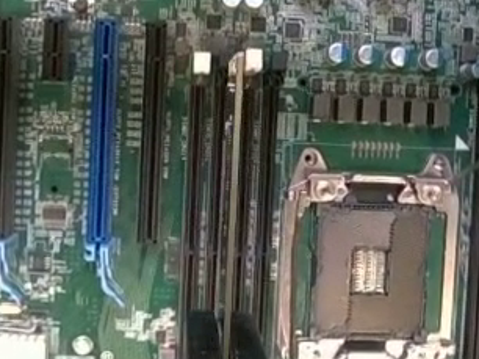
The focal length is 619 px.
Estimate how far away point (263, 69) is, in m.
0.255
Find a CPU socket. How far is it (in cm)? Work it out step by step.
Pixel: (370, 261)
Endpoints: (281, 257), (455, 263)
Size in the image = √((455 - 281)² + (263 - 257)²) = 174 px
Actual size ≈ 7.6 cm
Depth = focal length · actual size / size in the image = 619 · 7.6 / 174 = 27.0 cm
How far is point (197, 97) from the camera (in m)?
0.255
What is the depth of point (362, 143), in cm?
26.2
